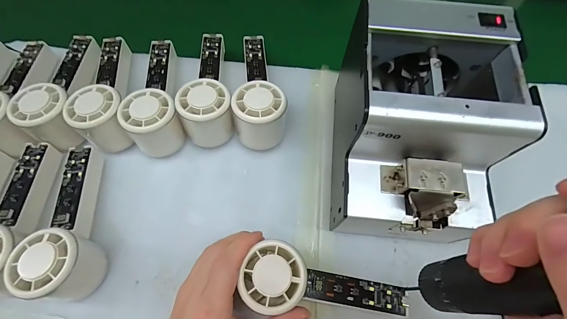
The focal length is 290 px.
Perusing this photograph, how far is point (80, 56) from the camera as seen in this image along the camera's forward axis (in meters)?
0.37

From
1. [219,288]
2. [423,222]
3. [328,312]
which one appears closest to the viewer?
[219,288]

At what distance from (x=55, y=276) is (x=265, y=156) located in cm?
22.1

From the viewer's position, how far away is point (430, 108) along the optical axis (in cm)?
20.1

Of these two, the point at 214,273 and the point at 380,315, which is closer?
the point at 214,273

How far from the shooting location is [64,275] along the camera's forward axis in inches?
9.60

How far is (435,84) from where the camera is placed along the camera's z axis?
0.23 m

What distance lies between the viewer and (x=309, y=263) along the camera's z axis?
299 millimetres

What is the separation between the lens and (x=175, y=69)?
1.287ft

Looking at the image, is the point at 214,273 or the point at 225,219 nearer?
the point at 214,273

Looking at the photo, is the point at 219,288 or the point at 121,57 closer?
the point at 219,288

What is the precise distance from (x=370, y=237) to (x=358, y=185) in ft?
0.28

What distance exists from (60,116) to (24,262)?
148 mm

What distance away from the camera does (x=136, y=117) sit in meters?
0.30

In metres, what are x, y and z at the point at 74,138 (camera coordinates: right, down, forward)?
(-0.238, -0.024, 0.335)

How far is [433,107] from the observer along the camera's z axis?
0.660 ft

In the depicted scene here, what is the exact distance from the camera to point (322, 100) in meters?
0.37

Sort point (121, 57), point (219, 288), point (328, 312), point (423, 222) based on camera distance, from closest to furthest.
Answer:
1. point (219, 288)
2. point (423, 222)
3. point (328, 312)
4. point (121, 57)

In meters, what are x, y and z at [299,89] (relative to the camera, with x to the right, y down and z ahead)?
(0.020, -0.090, 0.377)

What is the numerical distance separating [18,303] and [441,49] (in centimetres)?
45.4

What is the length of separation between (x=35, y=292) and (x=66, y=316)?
6.0 cm

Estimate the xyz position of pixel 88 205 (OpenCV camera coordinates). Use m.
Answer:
(-0.201, 0.047, 0.303)

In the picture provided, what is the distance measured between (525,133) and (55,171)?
440mm
